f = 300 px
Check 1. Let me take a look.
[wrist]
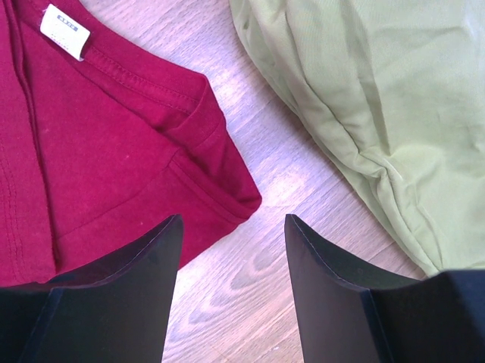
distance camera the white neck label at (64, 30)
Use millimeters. 176 mm.
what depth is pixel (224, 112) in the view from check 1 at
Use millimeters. 209 mm.
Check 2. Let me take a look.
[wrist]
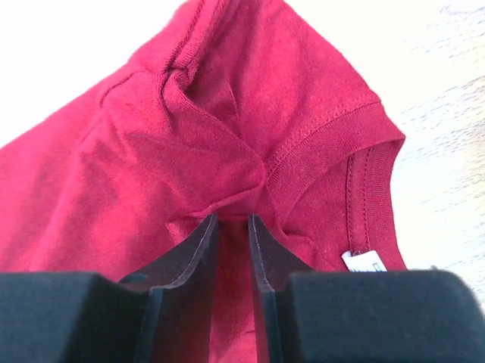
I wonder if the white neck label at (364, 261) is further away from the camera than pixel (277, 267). Yes.
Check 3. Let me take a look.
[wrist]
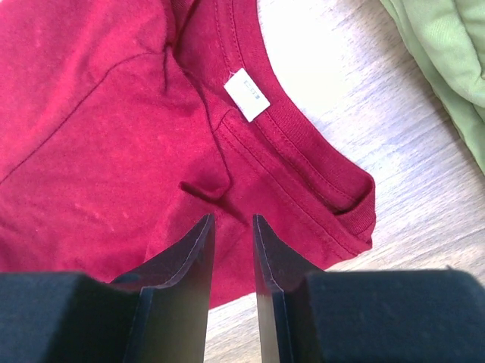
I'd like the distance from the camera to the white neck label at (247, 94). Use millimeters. 172 mm.
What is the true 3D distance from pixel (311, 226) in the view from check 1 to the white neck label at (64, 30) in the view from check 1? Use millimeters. 211 mm.
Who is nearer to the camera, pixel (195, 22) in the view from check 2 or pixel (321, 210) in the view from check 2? Pixel (195, 22) in the view from check 2.
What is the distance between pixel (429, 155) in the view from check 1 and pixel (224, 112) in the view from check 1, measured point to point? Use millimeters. 146 mm.
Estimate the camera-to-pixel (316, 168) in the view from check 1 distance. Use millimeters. 226 mm.
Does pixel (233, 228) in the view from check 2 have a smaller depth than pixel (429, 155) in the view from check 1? Yes.
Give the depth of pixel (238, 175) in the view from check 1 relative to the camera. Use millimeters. 210 mm.
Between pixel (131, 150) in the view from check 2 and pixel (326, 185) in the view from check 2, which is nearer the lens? Pixel (131, 150) in the view from check 2.
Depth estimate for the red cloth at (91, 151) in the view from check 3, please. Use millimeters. 184 mm.
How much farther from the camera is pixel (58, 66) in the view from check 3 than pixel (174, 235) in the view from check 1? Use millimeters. 36 mm.
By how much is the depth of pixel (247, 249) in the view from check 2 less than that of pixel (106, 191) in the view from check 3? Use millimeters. 35 mm.
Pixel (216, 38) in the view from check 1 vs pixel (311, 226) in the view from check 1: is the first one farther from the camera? No.
